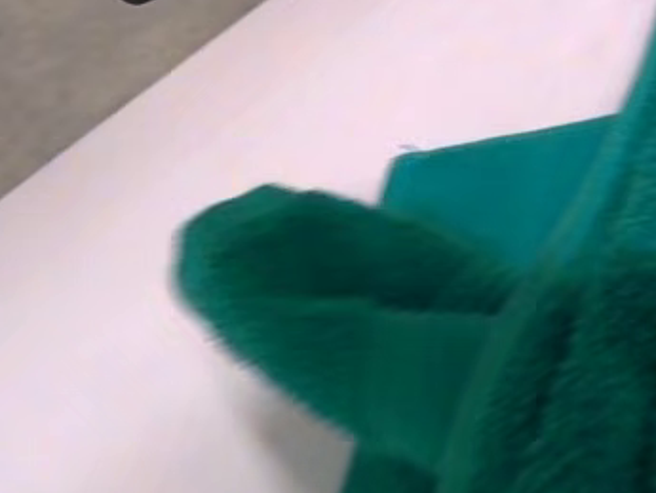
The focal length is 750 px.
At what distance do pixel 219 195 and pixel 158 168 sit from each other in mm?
74

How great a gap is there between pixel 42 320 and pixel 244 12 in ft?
1.022

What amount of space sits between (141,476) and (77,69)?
359 mm

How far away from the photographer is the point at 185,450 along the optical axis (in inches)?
14.43

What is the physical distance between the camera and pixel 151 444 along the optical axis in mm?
379

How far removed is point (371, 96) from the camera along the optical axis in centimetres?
48.7

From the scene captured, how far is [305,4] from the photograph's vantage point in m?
0.608

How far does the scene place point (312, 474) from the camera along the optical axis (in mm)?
324

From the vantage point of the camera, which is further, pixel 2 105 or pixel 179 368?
pixel 2 105

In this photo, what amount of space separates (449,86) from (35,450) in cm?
30.5

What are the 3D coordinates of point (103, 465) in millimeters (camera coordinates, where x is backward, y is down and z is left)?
(-384, 104, 106)

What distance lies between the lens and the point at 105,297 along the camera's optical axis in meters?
0.471

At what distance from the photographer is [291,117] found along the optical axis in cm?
51.2

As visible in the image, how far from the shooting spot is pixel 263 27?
612 millimetres

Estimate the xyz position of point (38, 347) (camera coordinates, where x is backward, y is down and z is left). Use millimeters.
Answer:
(-465, 57, 167)

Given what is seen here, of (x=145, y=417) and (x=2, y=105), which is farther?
(x=2, y=105)

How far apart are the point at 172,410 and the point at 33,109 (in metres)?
0.323

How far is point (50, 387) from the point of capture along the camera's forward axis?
0.439m

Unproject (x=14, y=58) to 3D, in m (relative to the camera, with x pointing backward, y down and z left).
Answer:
(-0.582, -0.143, 0.235)

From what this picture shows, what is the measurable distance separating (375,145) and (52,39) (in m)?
0.294
